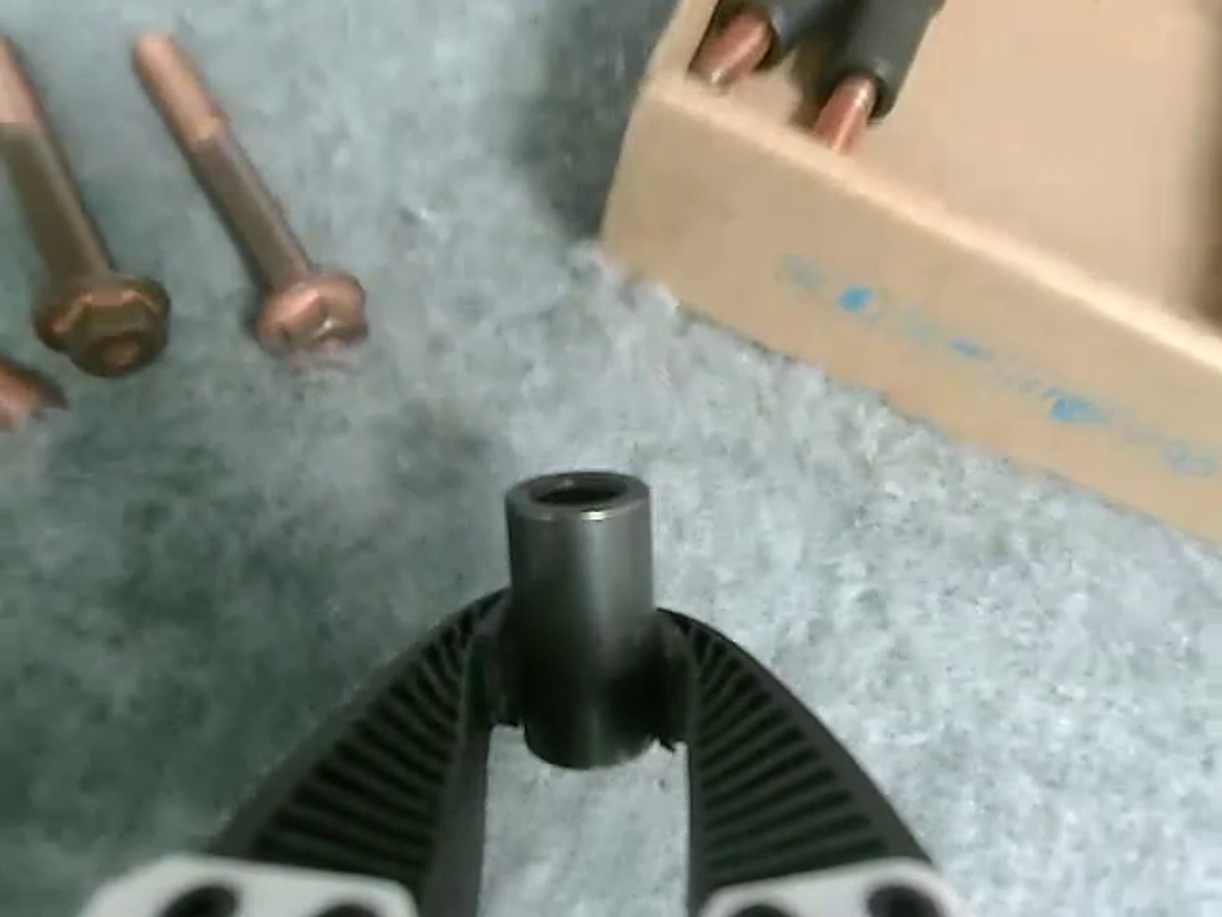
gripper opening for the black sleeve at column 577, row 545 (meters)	0.02
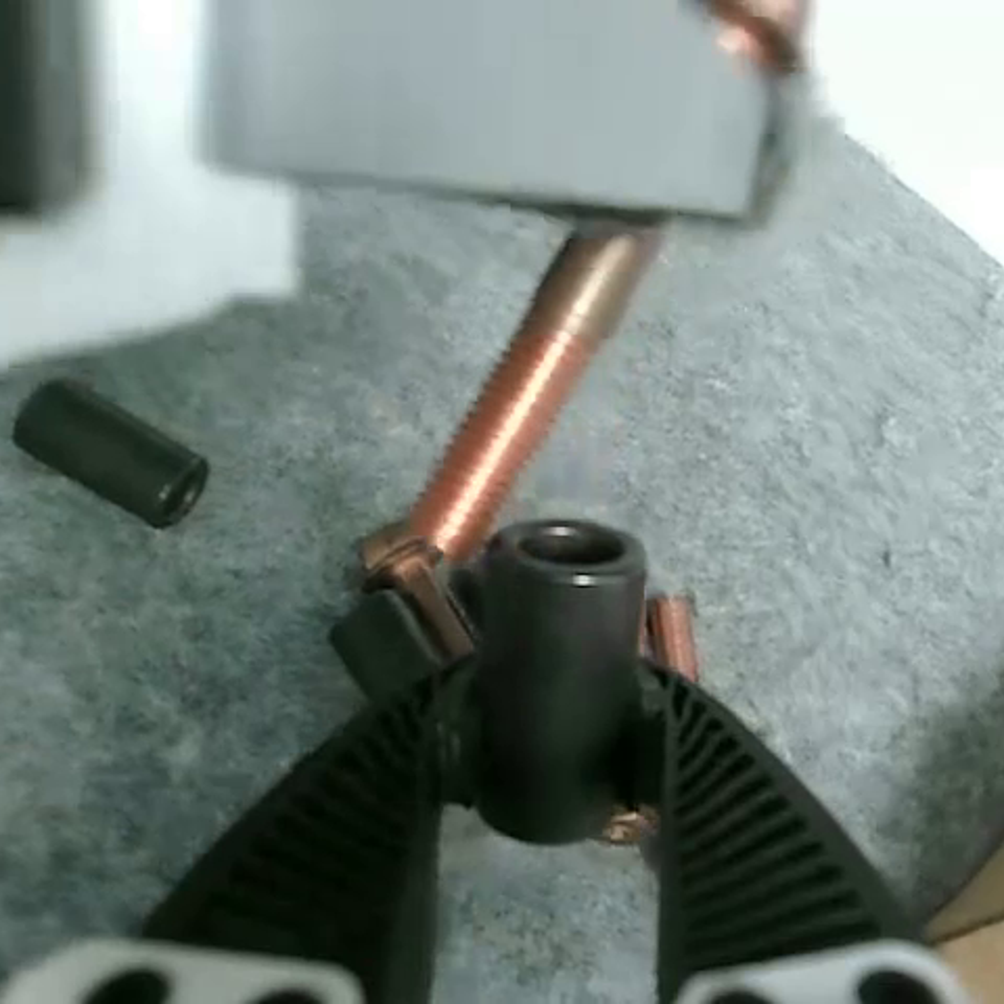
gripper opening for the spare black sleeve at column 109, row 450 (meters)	0.02
